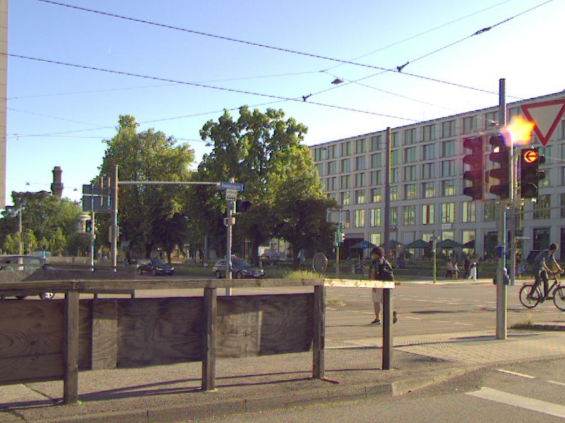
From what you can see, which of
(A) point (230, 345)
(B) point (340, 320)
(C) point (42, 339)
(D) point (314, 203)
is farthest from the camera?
(D) point (314, 203)

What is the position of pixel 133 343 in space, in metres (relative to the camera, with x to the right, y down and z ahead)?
(-1.42, 1.19, 6.01)

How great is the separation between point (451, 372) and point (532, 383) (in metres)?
0.91

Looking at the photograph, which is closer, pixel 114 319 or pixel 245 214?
pixel 114 319

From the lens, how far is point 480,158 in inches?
468

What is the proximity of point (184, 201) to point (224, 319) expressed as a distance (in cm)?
6815

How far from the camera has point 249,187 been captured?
63351 millimetres

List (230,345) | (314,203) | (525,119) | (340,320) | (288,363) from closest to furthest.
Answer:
(230,345) → (288,363) → (525,119) → (340,320) → (314,203)

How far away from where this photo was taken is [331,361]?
27.2 ft

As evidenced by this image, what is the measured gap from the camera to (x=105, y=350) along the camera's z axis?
5.78 metres

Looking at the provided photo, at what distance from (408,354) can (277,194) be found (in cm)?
5327

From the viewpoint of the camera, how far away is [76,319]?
18.4 feet

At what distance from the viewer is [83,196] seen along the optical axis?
33766 mm

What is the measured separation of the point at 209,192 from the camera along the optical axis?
69.4 metres

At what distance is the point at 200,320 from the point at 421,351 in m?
4.38

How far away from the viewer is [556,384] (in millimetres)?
7879

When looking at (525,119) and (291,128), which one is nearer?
(525,119)

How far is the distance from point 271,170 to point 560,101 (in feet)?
163

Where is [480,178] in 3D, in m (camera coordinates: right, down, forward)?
(3.37, -0.53, 11.88)

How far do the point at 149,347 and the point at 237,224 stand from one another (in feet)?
213

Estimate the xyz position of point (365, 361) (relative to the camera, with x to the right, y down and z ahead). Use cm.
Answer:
(102, 182, 832)

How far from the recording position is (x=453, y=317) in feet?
50.8

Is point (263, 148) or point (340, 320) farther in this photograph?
point (263, 148)
